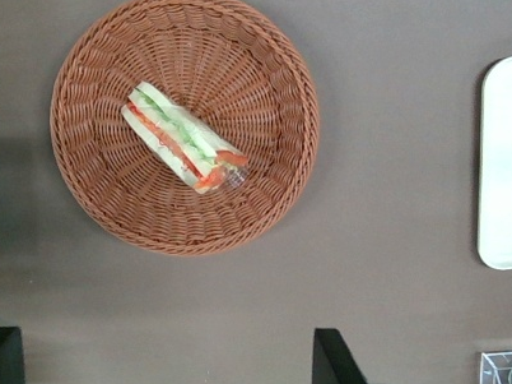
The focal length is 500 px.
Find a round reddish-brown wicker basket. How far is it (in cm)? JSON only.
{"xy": [103, 204], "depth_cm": 58.1}
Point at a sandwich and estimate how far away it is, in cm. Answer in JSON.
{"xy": [184, 137], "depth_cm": 49.5}
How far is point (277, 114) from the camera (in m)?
0.568
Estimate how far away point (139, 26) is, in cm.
52.9
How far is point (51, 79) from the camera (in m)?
0.582
